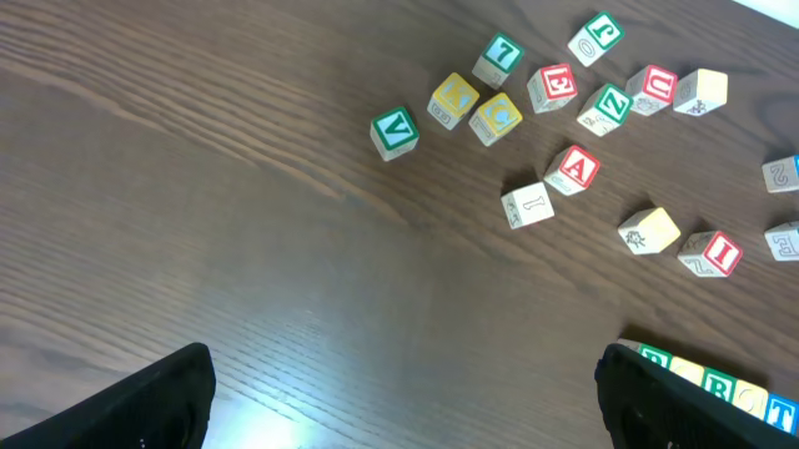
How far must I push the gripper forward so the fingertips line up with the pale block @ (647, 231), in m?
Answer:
0.238
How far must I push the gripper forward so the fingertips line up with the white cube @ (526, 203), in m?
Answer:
0.238
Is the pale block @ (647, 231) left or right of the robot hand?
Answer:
right
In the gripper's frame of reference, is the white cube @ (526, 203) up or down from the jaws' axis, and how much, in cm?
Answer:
5.9 down
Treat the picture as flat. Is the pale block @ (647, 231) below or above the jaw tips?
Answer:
above
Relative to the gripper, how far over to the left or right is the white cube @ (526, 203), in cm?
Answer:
10.2 to the right
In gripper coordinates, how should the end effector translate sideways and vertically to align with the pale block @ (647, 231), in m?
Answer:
0.210 to the right and 0.084 down
